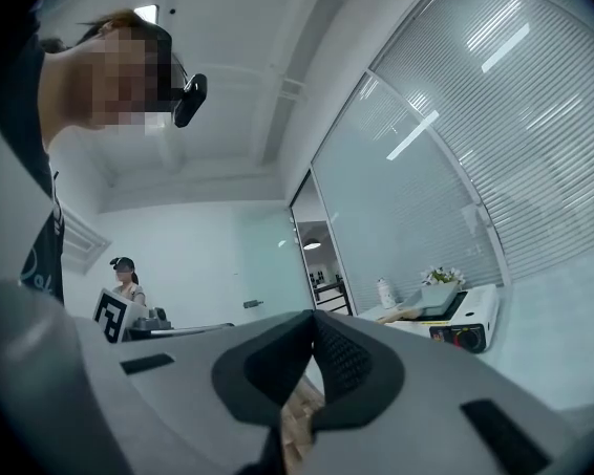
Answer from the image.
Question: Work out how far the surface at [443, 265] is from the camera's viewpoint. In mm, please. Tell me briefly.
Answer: Roughly 598 mm.

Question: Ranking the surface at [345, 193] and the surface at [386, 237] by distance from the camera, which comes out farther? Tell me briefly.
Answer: The surface at [345, 193].

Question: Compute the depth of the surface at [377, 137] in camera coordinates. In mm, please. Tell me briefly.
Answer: 878 mm from the camera.

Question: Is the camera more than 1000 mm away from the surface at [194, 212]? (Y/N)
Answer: Y

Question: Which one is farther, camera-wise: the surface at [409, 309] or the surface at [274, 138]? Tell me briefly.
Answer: The surface at [274, 138] sits farther back.

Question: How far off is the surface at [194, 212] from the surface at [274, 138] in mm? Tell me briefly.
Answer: Around 1780 mm.

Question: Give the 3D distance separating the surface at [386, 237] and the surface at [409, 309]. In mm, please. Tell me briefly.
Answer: Approximately 671 mm.

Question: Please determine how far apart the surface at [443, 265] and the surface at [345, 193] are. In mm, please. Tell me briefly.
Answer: Estimated: 903 mm.

